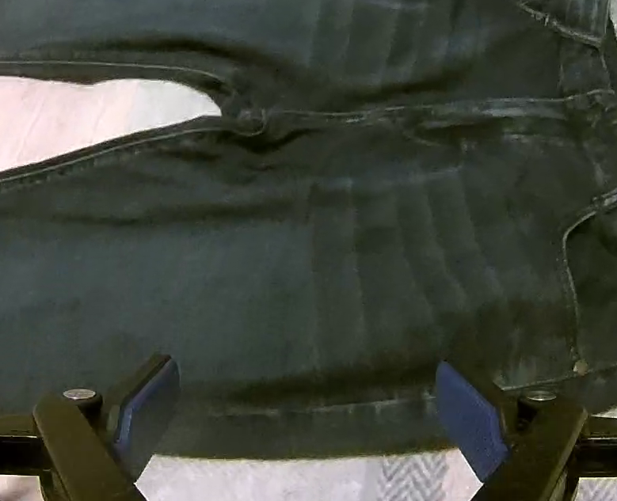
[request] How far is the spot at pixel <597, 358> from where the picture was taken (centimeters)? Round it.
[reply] Approximately 33 centimeters
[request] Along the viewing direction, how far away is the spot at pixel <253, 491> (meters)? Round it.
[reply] Approximately 0.34 meters
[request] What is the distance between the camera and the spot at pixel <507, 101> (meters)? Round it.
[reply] Approximately 0.41 meters
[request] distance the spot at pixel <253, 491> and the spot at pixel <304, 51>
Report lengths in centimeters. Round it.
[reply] Approximately 33 centimeters
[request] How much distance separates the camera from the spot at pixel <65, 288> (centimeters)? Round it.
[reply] Approximately 39 centimeters
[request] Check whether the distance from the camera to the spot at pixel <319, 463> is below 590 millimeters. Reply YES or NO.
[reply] YES
